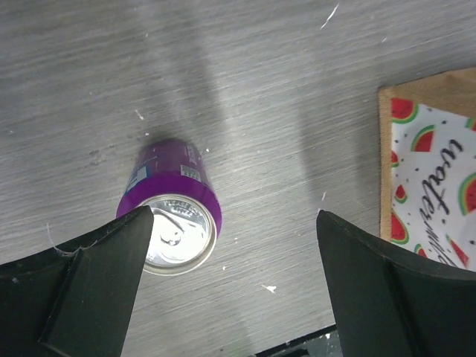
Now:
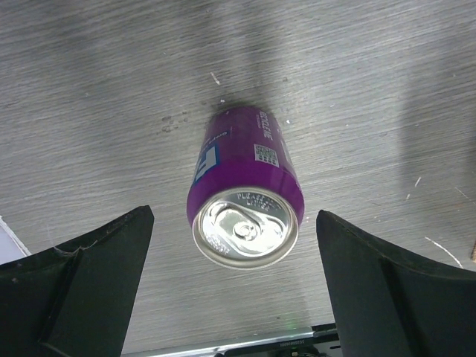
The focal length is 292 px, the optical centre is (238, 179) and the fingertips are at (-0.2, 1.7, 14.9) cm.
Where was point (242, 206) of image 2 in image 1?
[168, 212]
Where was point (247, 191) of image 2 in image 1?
[173, 199]
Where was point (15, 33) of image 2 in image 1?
out of view
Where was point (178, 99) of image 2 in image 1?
[105, 134]
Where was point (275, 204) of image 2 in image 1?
[197, 212]
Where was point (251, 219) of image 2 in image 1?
[176, 224]
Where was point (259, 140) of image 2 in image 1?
[185, 162]
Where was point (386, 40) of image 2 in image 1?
[278, 82]
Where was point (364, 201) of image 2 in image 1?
[283, 218]
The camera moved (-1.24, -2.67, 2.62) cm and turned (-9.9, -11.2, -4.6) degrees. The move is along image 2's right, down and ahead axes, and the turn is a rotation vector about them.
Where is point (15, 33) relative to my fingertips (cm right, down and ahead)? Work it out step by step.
Same point in image 1: out of view, so can't triangulate
Estimated depth ~ 20.2 cm
Right of the camera ~ -15.6 cm
Down from the camera ~ -10.2 cm
From the fingertips = (right, down, depth) - fingertips = (-15.6, -10.2, 20.2) - (-0.2, 1.7, 14.9) = (-15.4, -11.9, 5.3) cm
Is that point where the fingertips would close? no
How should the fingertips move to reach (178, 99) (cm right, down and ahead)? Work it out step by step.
Same point in image 1: (105, 134)
Lens distortion: small
With the camera's turn undone = (105, 134) rotated by (9.9, 11.2, 4.6) degrees = (171, 77)
Shift in y = 77 - 99 = -22 px
Pixels from centre = 77 - 179 = -102 px
Depth = (focal length * move down - pixels from centre * move ahead) / shift = (292 * (-2.67) - (-102) * 2.62) / (-22) = (-779.64 - (-267.24)) / (-22) = -512.4 / (-22) = 23.3 cm
Right of the camera = (x - centre x) * depth / focal length = (178 - 238) * 23.3 / 292 = -4.8 cm
Down from the camera = (y - centre y) * depth / focal length = (99 - 179) * 23.3 / 292 = -6.4 cm
From the fingertips = (right, down, depth) - fingertips = (-4.8, -6.4, 23.3) - (-0.2, 1.7, 14.9) = (-4.6, -8.1, 8.4) cm
Is that point where the fingertips would close? no
